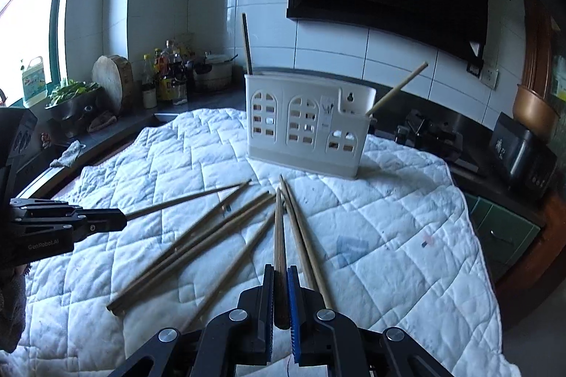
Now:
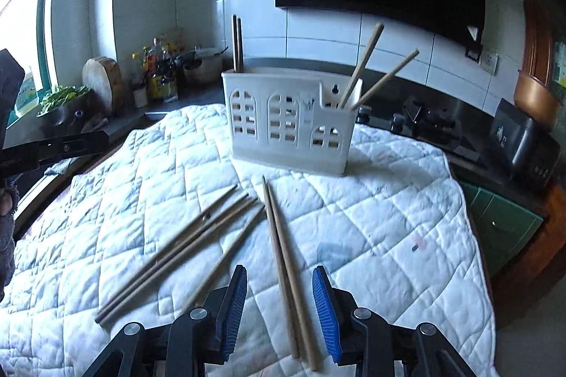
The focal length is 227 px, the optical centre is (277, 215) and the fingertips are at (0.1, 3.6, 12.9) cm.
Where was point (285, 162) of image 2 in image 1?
[301, 164]
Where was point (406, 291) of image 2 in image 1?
[419, 282]
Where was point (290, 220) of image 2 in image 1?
[309, 215]
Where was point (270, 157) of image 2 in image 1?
[286, 158]
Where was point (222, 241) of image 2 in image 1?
[244, 233]
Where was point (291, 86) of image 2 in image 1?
[312, 90]
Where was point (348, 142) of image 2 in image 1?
[362, 147]
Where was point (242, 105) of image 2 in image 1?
[263, 106]
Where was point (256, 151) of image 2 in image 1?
[273, 152]
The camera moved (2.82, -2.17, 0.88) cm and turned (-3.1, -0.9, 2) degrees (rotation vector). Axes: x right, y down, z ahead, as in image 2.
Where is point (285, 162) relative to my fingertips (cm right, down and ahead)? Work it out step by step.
Match in image 1: (301, 164)
Lens distortion: small
Corrected for the turn = (301, 164) rotated by (3.1, 0.9, -2) degrees = (303, 150)
Disparity in x = 303 − 285 = 18 px
Pixels from centre = 303 − 277 = 26 px
Depth = (focal length × move right − pixels from centre × move ahead) / disparity = (227 × 2.82 − 26 × 0.88) / 18 = (640.14 − 22.88) / 18 = 617.26 / 18 = 34.3 cm
Right of the camera ≈ 1.2 cm
Down from the camera ≈ -8.2 cm
From the fingertips = (right, down, depth) − fingertips = (1.2, -8.2, 34.3) − (0.1, 3.6, 12.9) = (1.1, -11.8, 21.4) cm
Between the fingers? no
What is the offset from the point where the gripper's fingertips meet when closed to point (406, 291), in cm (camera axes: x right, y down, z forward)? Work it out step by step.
Match in image 1: (419, 282)
Lens distortion: large, but it mostly cancels out here
Corrected for the turn = (419, 282) rotated by (3.1, 0.9, -2) degrees = (424, 264)
Disparity in y = 264 − 291 = -27 px
Pixels from centre = 264 − 215 = 49 px
Depth = (focal length × move down − pixels from centre × move ahead) / disparity = (227 × (-2.17) − 49 × 0.88) / (-27) = (-492.59 − 43.12) / (-27) = -535.71 / (-27) = 19.8 cm
Right of the camera ≈ 13.4 cm
Down from the camera ≈ 7.9 cm
From the fingertips = (right, down, depth) − fingertips = (13.4, 7.9, 19.8) − (0.1, 3.6, 12.9) = (13.3, 4.3, 6.9) cm
Between the fingers? no
